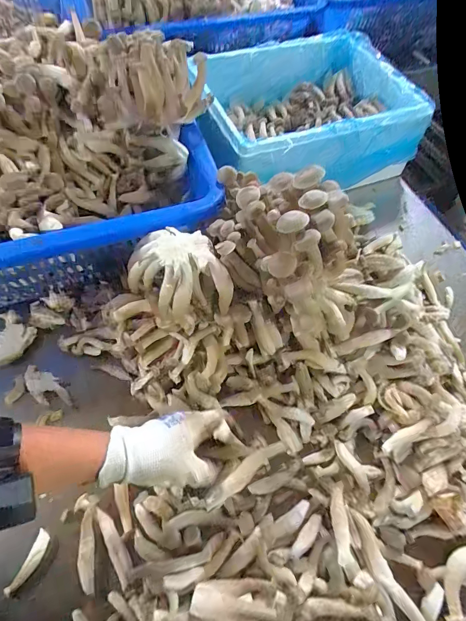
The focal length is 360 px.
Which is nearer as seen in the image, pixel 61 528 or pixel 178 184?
pixel 61 528

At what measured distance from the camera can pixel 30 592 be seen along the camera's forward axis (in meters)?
0.406

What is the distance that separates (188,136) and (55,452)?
0.490 m

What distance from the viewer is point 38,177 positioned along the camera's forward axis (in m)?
0.483

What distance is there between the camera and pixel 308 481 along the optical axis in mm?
461

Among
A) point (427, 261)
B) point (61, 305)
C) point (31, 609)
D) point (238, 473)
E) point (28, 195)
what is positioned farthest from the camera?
point (427, 261)

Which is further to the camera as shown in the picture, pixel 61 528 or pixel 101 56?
pixel 101 56

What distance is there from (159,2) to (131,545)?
1.063 metres

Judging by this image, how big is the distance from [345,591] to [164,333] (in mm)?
358

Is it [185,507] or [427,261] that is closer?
[185,507]

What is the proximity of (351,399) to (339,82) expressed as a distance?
72.5 cm

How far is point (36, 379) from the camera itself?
511mm

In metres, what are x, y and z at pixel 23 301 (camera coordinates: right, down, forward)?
(-0.335, -0.014, 0.581)

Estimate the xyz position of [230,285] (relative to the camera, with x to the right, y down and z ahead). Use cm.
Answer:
(-0.3, -3.0, 44.0)

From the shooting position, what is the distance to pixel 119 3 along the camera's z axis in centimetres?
79.7

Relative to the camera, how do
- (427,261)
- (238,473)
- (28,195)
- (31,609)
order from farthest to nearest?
(427,261) → (28,195) → (31,609) → (238,473)

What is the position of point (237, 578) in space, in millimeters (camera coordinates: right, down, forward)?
(5, 281, 382)

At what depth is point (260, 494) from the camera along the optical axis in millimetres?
443

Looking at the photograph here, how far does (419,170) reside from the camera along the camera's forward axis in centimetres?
133.5

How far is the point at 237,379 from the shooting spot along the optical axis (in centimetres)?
52.3

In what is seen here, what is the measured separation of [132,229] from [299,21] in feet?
2.659

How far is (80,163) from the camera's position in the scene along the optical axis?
53.8cm

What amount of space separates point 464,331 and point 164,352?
490 millimetres
